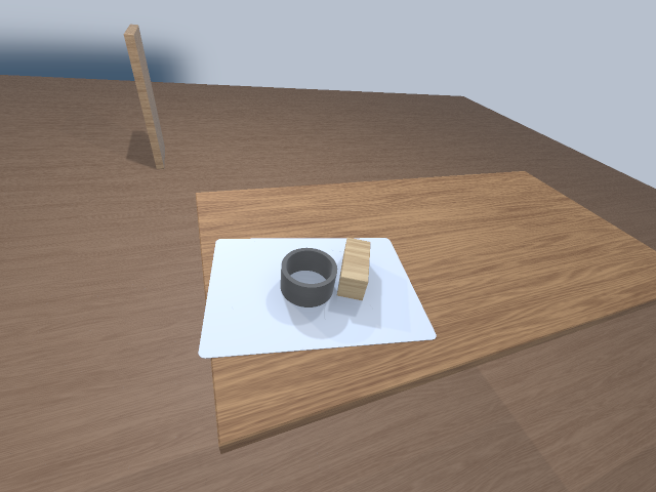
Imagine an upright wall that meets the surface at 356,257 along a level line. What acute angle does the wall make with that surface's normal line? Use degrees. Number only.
0
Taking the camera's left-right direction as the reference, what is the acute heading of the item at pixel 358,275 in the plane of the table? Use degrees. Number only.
82
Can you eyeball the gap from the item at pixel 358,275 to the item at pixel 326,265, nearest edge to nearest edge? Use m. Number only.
0.007
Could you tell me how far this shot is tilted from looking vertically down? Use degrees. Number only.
50
